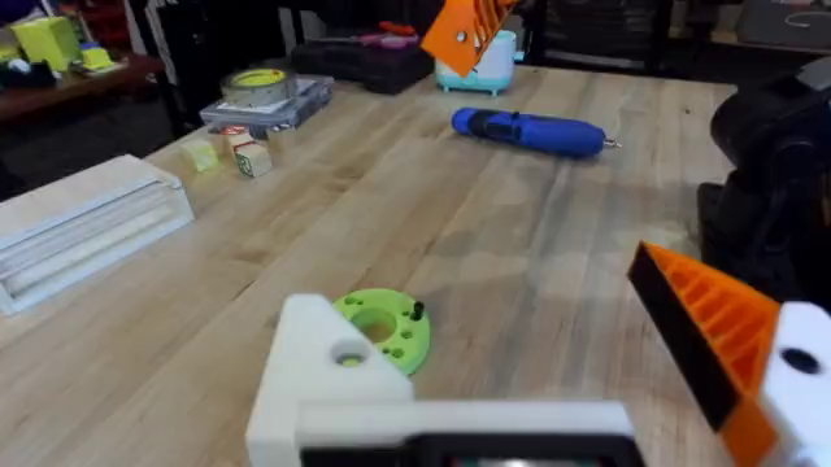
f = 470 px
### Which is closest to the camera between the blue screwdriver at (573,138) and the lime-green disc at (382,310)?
lime-green disc

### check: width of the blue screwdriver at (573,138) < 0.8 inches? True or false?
false

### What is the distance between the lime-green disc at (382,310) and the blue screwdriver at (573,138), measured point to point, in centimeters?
35.9

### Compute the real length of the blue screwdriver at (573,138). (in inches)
8.6

